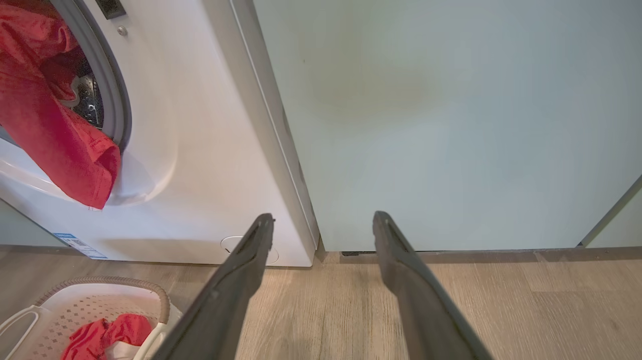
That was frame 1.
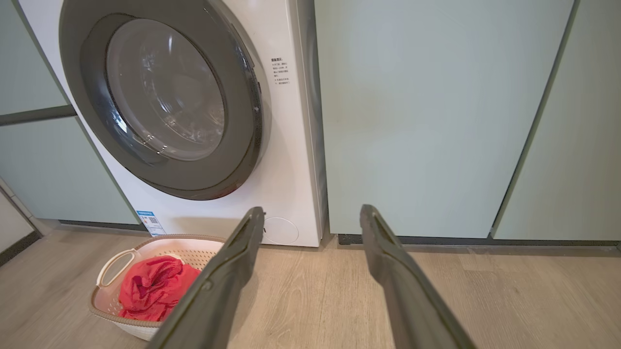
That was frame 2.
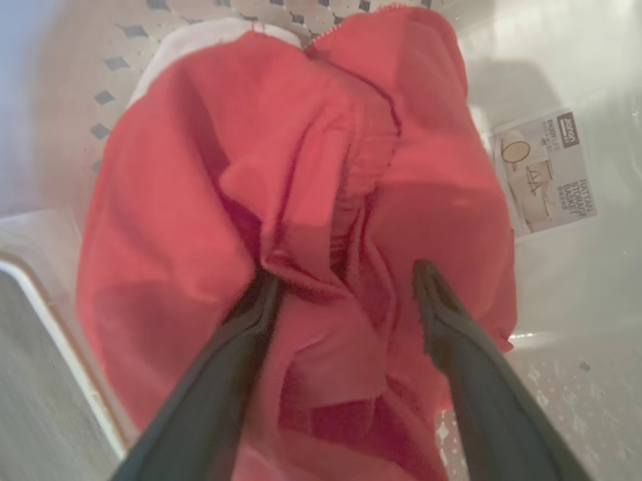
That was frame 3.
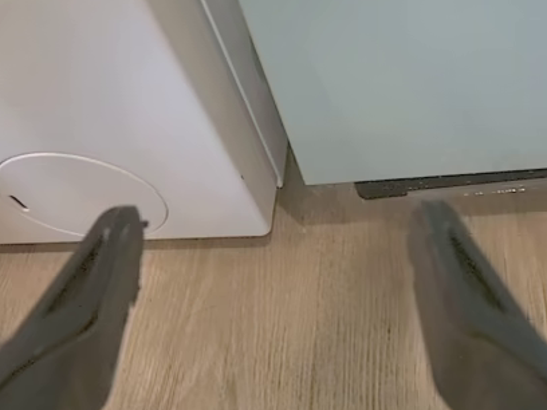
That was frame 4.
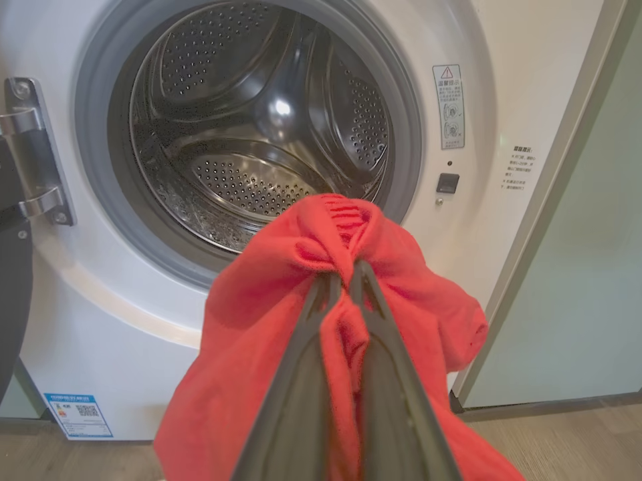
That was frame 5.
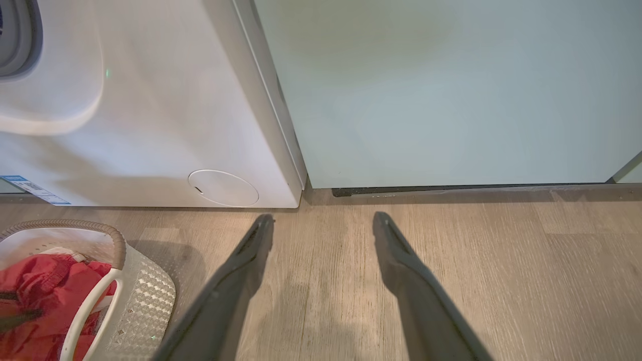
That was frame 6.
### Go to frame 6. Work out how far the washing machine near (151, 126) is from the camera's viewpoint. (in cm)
28.8 cm.

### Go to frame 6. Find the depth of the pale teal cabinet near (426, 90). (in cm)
22.6 cm.

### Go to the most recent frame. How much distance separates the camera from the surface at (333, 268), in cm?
38.6 cm.

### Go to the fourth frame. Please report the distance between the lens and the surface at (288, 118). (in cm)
33.5 cm.

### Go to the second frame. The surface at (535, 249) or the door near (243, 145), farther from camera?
The surface at (535, 249).

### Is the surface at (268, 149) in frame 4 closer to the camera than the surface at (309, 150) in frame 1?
No.

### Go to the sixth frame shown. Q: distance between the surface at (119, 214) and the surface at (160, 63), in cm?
46.6 cm.

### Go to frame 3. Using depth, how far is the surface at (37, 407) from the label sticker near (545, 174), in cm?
70.1 cm.

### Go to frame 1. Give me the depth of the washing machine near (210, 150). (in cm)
29.6 cm.

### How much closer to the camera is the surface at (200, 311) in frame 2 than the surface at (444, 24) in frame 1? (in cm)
12.8 cm.

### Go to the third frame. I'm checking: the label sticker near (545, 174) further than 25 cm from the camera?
No.

